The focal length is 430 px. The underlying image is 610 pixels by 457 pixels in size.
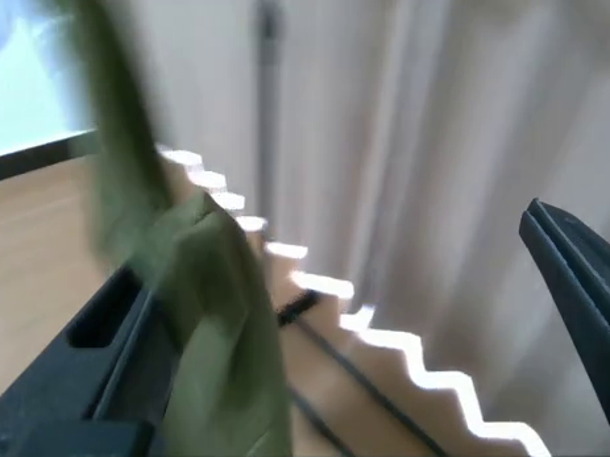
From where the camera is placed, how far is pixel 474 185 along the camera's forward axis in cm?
74.2

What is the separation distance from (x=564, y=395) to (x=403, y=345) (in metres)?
0.417

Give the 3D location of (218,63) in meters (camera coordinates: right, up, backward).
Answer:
(-0.225, 0.432, -1.148)

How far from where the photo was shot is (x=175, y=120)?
1516mm

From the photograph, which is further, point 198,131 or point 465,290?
point 198,131

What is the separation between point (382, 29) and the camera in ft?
2.393

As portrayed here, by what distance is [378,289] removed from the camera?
1.091 m

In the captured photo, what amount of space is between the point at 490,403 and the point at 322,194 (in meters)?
0.640

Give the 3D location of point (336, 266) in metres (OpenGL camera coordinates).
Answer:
(0.092, -0.109, -1.216)

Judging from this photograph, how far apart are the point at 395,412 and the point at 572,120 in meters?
0.763

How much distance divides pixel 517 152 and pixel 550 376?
1.521ft

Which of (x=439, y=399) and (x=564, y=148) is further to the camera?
(x=439, y=399)

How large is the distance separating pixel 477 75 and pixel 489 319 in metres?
0.495

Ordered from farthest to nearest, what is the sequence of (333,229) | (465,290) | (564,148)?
(333,229), (465,290), (564,148)

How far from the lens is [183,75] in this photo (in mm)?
1324

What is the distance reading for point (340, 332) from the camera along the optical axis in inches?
46.82

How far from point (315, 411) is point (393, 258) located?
1.348ft

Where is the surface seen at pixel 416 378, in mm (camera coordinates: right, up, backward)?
(291, -390, -1090)

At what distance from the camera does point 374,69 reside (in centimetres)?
78.4

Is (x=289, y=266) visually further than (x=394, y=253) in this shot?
Yes

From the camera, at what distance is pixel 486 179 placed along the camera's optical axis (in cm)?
71.7

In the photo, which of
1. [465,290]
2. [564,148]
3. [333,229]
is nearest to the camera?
[564,148]

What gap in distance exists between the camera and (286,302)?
1253 millimetres
